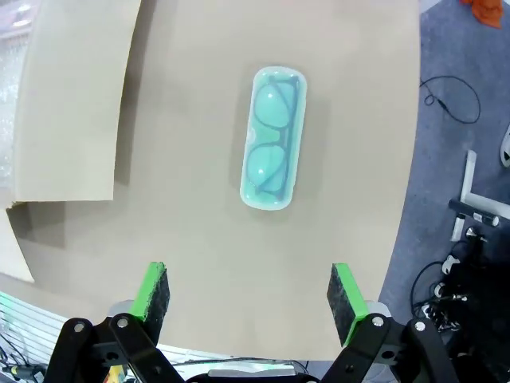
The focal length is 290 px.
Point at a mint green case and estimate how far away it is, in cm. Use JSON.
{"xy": [279, 93], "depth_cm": 31.0}
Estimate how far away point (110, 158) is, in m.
0.301
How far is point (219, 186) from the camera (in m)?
0.346
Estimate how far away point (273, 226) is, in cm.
35.6
